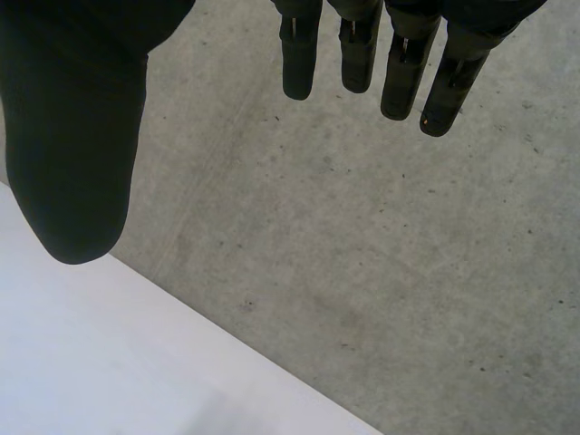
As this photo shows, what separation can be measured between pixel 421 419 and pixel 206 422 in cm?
42.4

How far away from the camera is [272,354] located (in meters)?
0.72

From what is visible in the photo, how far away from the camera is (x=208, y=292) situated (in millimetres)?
740

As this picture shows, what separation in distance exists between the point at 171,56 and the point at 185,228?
358 mm

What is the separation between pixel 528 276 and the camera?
62.9 cm

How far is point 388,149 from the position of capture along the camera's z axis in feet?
2.18

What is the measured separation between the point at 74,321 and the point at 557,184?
2.686ft

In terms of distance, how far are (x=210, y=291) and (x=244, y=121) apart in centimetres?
35.2

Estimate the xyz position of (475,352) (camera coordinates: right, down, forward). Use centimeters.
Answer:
(34.6, 25.4, 65.0)

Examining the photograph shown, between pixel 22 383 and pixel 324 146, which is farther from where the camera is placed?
pixel 324 146

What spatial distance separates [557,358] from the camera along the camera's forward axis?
0.62 meters

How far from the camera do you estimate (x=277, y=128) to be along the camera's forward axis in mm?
700

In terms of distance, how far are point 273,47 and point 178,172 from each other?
1.034 ft

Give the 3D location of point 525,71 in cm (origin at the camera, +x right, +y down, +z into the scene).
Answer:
(41.7, -25.1, 61.8)

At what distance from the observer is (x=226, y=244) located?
28.72 inches

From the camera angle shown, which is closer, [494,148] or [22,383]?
[22,383]

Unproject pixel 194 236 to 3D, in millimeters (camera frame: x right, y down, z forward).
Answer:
(-192, 45, 741)

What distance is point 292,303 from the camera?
708mm

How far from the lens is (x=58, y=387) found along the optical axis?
0.41m

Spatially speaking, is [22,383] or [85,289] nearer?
[22,383]

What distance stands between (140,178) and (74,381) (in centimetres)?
43.4
